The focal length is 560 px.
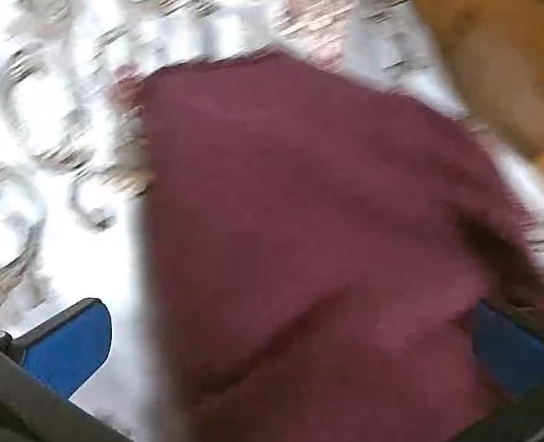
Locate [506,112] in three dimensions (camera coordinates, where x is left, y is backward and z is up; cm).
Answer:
(-22.8, -50.5, 10.3)

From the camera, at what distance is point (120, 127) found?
30.5 centimetres

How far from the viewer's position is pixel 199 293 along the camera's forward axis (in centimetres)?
24.9

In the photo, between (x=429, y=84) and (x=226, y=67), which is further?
(x=429, y=84)

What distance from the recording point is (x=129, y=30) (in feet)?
1.09

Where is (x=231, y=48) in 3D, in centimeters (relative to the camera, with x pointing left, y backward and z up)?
(2.8, -36.1, 11.5)

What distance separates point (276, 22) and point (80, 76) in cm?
16.1

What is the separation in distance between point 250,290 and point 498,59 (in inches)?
15.07

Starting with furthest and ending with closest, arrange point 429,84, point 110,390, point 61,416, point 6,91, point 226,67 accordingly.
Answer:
point 429,84
point 226,67
point 6,91
point 110,390
point 61,416

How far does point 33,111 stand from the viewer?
0.27m

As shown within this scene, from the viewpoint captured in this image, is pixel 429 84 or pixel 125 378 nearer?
pixel 125 378

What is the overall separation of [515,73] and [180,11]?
12.79 inches

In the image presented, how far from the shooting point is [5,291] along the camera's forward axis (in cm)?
22.0

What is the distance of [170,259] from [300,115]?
124 mm

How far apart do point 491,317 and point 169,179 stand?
0.19 meters

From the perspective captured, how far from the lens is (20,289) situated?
0.23 meters

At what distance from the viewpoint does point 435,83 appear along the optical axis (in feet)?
1.53

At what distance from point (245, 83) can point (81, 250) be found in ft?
0.49

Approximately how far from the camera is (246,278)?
253 millimetres

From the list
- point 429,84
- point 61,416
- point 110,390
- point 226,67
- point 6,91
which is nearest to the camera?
point 61,416

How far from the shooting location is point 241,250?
26.3 centimetres

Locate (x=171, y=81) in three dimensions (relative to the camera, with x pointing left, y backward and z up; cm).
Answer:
(5.9, -31.8, 8.1)

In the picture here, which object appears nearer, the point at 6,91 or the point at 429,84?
the point at 6,91
